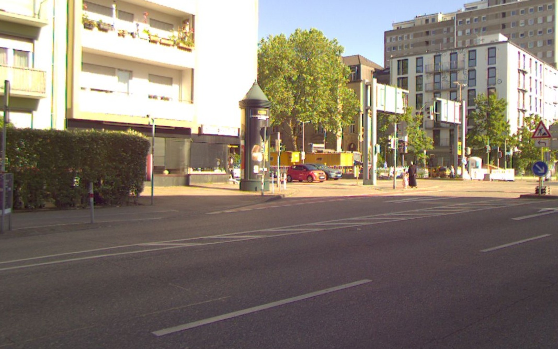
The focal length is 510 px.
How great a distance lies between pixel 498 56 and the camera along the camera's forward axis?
71373 mm

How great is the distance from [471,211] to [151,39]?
18250 millimetres

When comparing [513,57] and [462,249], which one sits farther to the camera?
[513,57]

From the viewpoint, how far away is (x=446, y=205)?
15.5 m

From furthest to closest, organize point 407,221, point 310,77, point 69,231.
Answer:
point 310,77 > point 407,221 > point 69,231

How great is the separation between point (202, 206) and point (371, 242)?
9.05 m

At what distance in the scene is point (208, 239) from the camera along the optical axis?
8814 mm

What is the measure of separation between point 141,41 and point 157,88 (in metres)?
2.98

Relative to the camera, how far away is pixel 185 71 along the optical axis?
28.1 m

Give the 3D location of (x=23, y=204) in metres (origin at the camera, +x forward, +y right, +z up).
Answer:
(16.01, -7.80, -0.86)

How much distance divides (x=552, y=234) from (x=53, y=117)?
20369 millimetres

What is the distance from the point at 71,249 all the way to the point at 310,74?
6482 cm

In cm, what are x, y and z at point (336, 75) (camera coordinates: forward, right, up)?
(7336, 817, 1375)

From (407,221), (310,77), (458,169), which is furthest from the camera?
(310,77)

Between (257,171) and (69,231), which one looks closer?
(69,231)

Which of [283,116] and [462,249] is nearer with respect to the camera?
[462,249]

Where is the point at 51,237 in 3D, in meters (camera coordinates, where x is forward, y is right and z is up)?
(9.71, -4.22, -1.12)

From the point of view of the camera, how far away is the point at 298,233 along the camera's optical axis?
31.8ft

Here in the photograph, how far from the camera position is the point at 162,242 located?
28.2ft

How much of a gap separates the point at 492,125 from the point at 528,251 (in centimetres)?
6340

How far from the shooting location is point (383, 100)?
1479 inches

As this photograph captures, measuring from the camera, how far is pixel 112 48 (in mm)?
24401

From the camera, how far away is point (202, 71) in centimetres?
3217
